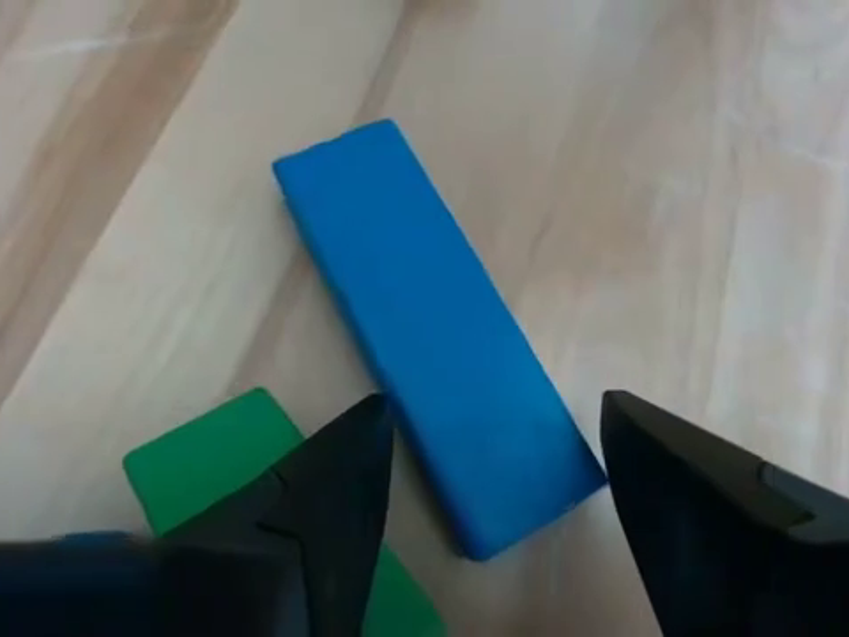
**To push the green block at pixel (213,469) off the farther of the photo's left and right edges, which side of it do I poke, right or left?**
left

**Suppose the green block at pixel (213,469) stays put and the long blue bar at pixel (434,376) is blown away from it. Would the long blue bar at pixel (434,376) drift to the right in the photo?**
yes

